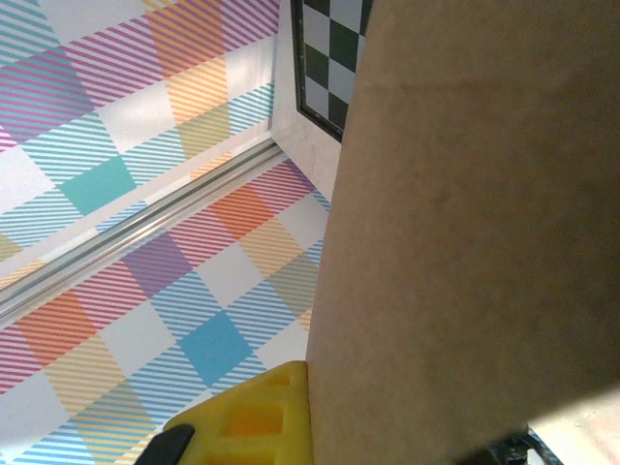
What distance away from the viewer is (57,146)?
0.441 metres

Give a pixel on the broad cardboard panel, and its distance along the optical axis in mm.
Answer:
[466,242], 50 mm

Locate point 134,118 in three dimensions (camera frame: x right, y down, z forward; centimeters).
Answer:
(-21.9, -14.7, 48.3)

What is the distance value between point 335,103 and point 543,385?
1.364 feet

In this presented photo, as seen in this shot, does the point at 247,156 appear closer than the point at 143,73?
No

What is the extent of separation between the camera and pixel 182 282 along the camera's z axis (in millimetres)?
642

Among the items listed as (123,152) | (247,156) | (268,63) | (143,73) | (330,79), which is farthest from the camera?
(247,156)

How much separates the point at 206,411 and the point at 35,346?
25.85 inches

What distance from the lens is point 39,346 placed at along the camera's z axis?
574mm

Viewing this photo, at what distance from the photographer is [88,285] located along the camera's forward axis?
619 mm

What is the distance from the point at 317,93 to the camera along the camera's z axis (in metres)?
0.442

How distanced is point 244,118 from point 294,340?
0.379 m

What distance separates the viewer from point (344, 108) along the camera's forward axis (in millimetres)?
417

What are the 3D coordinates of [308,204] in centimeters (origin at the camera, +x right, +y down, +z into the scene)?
(0.6, -5.5, 73.2)

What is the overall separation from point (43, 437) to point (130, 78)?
503mm

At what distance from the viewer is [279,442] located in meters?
0.058

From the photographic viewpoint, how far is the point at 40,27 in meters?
0.334

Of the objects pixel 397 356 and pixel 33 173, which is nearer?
pixel 397 356
